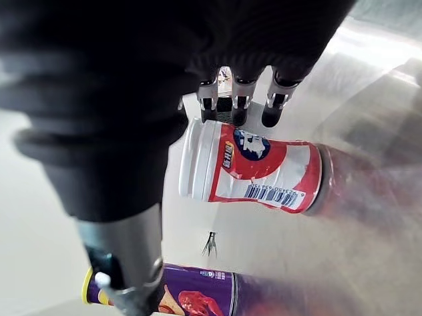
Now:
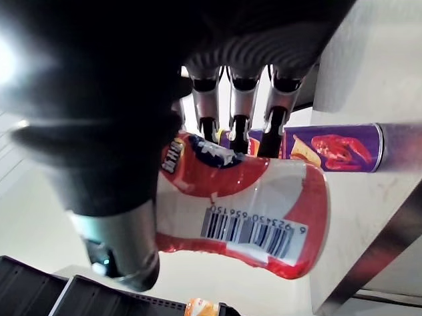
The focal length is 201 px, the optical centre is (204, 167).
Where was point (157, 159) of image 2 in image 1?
on the gripper
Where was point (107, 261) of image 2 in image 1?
on the gripper
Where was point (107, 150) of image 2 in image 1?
on the gripper
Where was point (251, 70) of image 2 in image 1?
on the gripper
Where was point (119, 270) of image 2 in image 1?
on the gripper
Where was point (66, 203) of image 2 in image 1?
on the gripper
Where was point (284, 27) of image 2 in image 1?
on the gripper
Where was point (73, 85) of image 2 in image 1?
on the gripper
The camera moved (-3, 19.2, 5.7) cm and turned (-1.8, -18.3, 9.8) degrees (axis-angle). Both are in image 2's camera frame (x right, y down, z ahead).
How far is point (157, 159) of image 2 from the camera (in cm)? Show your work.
Same point in image 1: it moves with the camera, so can't triangulate
Estimated depth ≈ 6.4 cm
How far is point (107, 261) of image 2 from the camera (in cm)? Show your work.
Same point in image 1: it moves with the camera, so can't triangulate
Estimated depth ≈ 7.5 cm
